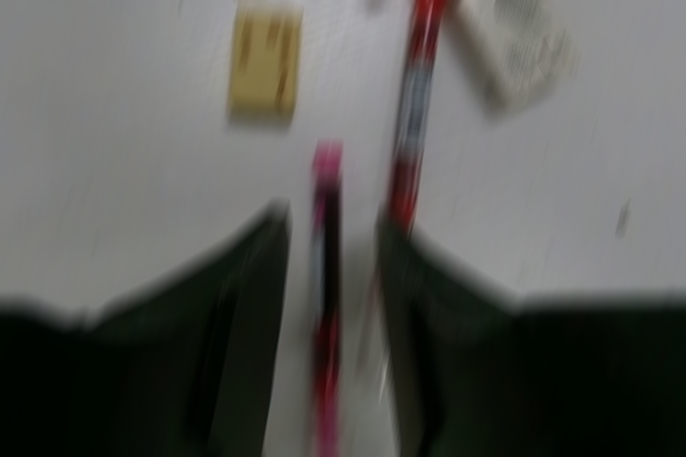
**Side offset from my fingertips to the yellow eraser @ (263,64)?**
2.2 cm to the left.

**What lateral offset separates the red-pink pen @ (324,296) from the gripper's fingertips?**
0.3 cm to the left.

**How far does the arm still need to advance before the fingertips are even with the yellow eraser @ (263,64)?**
4.3 cm.

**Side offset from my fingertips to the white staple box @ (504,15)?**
5.9 cm to the right.

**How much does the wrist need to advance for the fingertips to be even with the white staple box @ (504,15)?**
6.4 cm.

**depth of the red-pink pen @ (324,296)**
16.3 cm.

